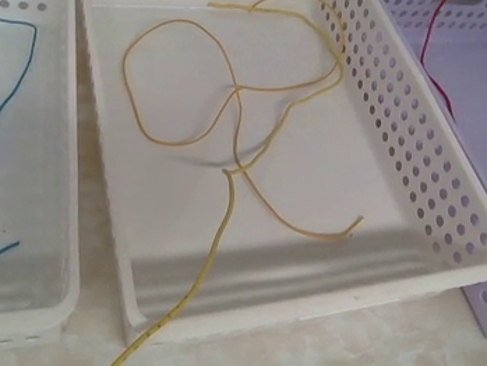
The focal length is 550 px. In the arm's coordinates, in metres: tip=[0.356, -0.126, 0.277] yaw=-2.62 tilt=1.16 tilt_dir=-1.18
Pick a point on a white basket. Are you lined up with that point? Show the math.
White basket: pixel (373, 151)
Spot straight below the gripper: below the image
Gap right in the image: about 0.196 m
Gap up in the image: about 0.260 m
Image right, in the arm's axes = (cos(yaw), sin(yaw)) = (cos(-2.62), sin(-2.62)) = (-0.867, -0.498)
Image up, in the arm's axes = (-sin(yaw), cos(yaw)) = (0.498, -0.867)
Move = gap right * image right + gap up * image up = 0.196 * (-0.867, -0.498) + 0.260 * (0.498, -0.867) = (-0.040, -0.323) m
New position = tip + move = (0.356, -0.126) + (-0.040, -0.323) = (0.316, -0.449) m
Distance to move = sqrt((-0.040)^2 + (-0.323)^2) = 0.325 m
Lined up (within 0.02 m)? 0.325 >= 0.02, so no
